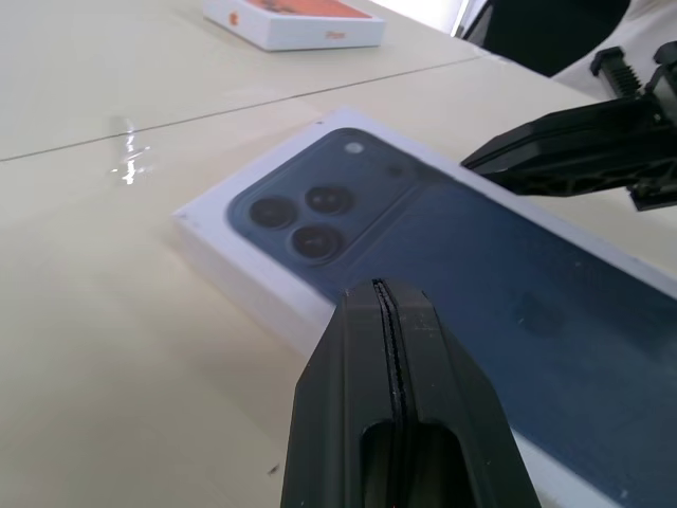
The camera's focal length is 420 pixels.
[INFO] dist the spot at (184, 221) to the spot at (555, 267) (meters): 0.129
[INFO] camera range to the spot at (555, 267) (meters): 0.145
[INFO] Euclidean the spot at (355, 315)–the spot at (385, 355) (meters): 0.011
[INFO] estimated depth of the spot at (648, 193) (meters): 0.170
